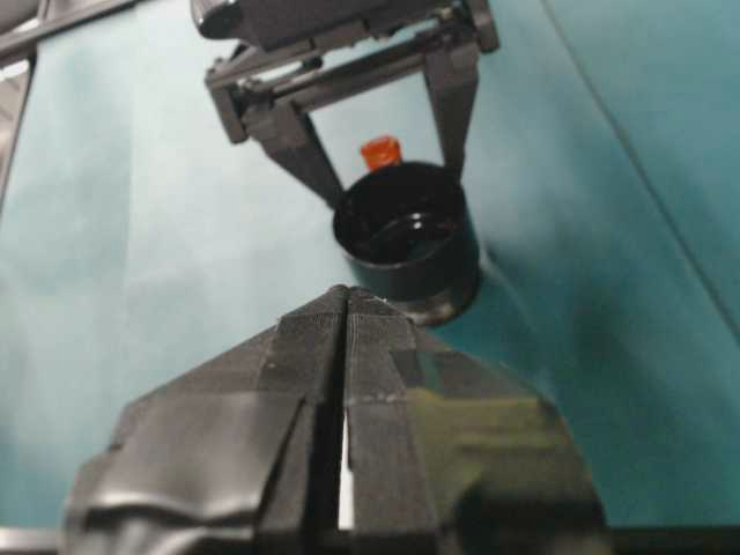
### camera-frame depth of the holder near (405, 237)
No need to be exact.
Around 40 centimeters.

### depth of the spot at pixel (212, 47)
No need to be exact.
Around 65 centimeters.

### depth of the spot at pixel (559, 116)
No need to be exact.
Around 48 centimeters.

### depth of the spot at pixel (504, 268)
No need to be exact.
Around 42 centimeters.

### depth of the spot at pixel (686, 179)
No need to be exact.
Around 42 centimeters.

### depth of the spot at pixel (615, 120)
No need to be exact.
Around 46 centimeters.

